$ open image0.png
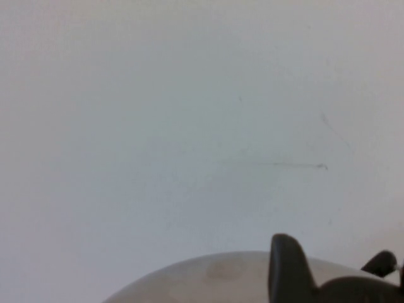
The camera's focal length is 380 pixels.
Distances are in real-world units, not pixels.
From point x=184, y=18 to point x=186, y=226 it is 28 centimetres.
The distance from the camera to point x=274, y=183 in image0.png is 48 centimetres.
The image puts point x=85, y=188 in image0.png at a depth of 53 centimetres.
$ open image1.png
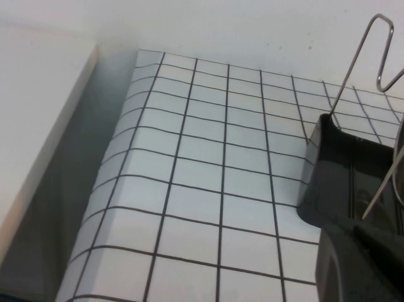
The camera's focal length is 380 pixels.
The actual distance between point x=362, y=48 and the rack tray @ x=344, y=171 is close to 26 centimetres.
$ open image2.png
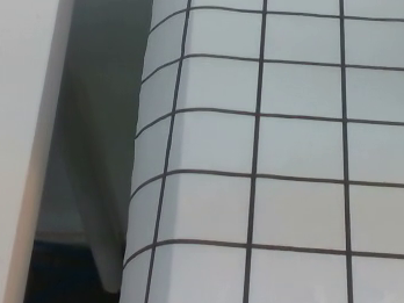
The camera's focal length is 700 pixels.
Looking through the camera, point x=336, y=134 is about 41 centimetres away.
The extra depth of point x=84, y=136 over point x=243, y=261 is 60 centimetres.
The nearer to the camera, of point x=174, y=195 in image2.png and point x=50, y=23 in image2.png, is point x=174, y=195 in image2.png.
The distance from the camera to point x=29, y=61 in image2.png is 47 centimetres.
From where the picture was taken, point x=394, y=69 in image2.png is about 44 centimetres away.
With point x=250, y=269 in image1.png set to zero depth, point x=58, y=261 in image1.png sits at 61 centimetres.
